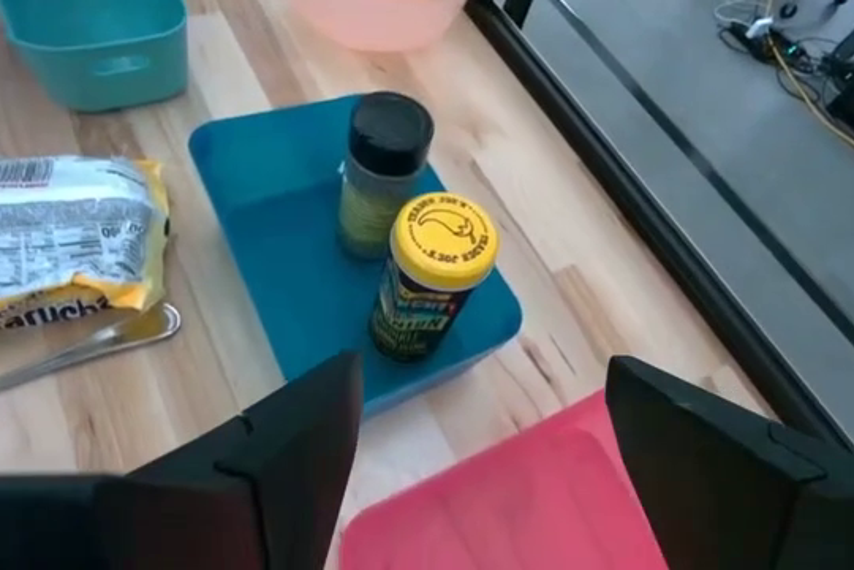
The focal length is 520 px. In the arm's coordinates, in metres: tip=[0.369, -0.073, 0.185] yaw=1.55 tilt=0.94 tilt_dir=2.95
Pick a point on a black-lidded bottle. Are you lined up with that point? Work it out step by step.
Black-lidded bottle: pixel (378, 176)
Going straight down, the gripper lands at: (380, 514)
Error right in the picture ≈ -0.021 m
Error up in the picture ≈ 0.156 m
Picture right, in the arm's axes = (cos(yaw), sin(yaw)) = (cos(1.55), sin(1.55)) = (0.021, 1.000)
Picture up, in the arm's axes = (-sin(yaw), cos(yaw)) = (-1.000, 0.021)
Move = error right * picture right + error up * picture up = -0.021 * (0.021, 1.000) + 0.156 * (-1.000, 0.021) = (-0.156, -0.018) m
New position = tip + move = (0.369, -0.073) + (-0.156, -0.018) = (0.213, -0.091) m
Length of the move = sqrt((-0.156)^2 + (-0.018)^2) = 0.157 m
Lined up (within 0.02 m)? 0.157 >= 0.02, so no
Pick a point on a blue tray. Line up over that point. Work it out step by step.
Blue tray: pixel (274, 208)
Going straight down, the gripper lands at: (380, 514)
Error right in the picture ≈ -0.085 m
Error up in the picture ≈ 0.189 m
Picture right, in the arm's axes = (cos(yaw), sin(yaw)) = (cos(1.55), sin(1.55)) = (0.021, 1.000)
Picture up, in the arm's axes = (-sin(yaw), cos(yaw)) = (-1.000, 0.021)
Move = error right * picture right + error up * picture up = -0.085 * (0.021, 1.000) + 0.189 * (-1.000, 0.021) = (-0.191, -0.081) m
New position = tip + move = (0.369, -0.073) + (-0.191, -0.081) = (0.178, -0.154) m
Length of the move = sqrt((-0.191)^2 + (-0.081)^2) = 0.207 m
Lined up before moving (within 0.02 m)? 0.207 >= 0.02, so no
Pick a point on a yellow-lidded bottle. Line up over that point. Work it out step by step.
Yellow-lidded bottle: pixel (432, 276)
Going straight down, the gripper lands at: (380, 514)
Error right in the picture ≈ 0.005 m
Error up in the picture ≈ 0.082 m
Picture right, in the arm's axes = (cos(yaw), sin(yaw)) = (cos(1.55), sin(1.55)) = (0.021, 1.000)
Picture up, in the arm's axes = (-sin(yaw), cos(yaw)) = (-1.000, 0.021)
Move = error right * picture right + error up * picture up = 0.005 * (0.021, 1.000) + 0.082 * (-1.000, 0.021) = (-0.082, 0.007) m
New position = tip + move = (0.369, -0.073) + (-0.082, 0.007) = (0.287, -0.066) m
Length of the move = sqrt((-0.082)^2 + 0.007^2) = 0.082 m
Lined up before moving (within 0.02 m)? 0.082 >= 0.02, so no
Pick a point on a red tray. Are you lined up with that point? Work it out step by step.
Red tray: pixel (503, 507)
Going straight down, the gripper lands at: (380, 514)
Error right in the picture ≈ 0.070 m
Error up in the picture ≈ 0.006 m
Picture right, in the arm's axes = (cos(yaw), sin(yaw)) = (cos(1.55), sin(1.55)) = (0.021, 1.000)
Picture up, in the arm's axes = (-sin(yaw), cos(yaw)) = (-1.000, 0.021)
Move = error right * picture right + error up * picture up = 0.070 * (0.021, 1.000) + 0.006 * (-1.000, 0.021) = (-0.005, 0.070) m
New position = tip + move = (0.369, -0.073) + (-0.005, 0.070) = (0.364, -0.003) m
Length of the move = sqrt((-0.005)^2 + 0.070^2) = 0.070 m
Lined up (within 0.02 m)? 0.070 >= 0.02, so no
